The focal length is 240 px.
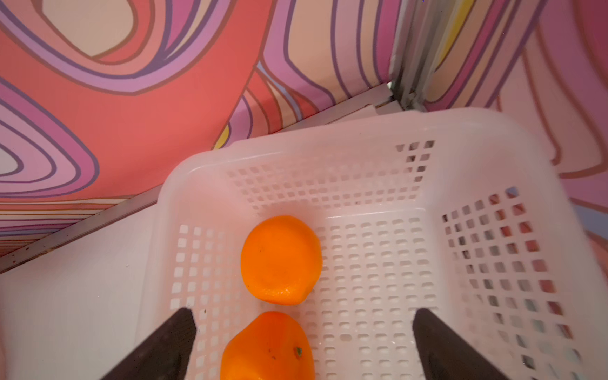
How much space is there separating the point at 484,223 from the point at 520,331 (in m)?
0.070

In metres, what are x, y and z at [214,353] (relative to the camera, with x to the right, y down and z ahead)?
(-0.077, 0.131, 0.204)

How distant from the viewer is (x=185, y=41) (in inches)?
7.95

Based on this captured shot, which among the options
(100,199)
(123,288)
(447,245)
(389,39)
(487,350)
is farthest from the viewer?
(100,199)

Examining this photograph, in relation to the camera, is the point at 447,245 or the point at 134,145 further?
the point at 134,145

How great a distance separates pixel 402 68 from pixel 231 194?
0.250 metres

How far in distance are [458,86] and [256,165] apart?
223 mm

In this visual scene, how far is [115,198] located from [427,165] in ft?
1.354

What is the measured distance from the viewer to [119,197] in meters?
0.348

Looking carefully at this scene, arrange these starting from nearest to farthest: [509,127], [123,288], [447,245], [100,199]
[509,127] < [447,245] < [123,288] < [100,199]

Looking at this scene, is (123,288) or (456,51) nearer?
(456,51)

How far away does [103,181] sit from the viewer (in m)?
0.313

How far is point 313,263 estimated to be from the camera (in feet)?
0.670

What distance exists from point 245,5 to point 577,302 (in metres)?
0.289

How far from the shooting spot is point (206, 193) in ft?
0.700

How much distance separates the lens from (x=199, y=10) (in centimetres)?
18.6

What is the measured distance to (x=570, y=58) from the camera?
0.441 ft

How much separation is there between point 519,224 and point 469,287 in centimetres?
7.2

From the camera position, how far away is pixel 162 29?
0.619 feet

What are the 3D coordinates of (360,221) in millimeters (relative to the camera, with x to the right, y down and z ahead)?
(59, 31, 250)

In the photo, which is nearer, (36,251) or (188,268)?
(188,268)

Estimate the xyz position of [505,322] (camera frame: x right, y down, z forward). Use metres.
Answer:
(0.147, 0.090, 0.173)

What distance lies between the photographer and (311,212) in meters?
0.254
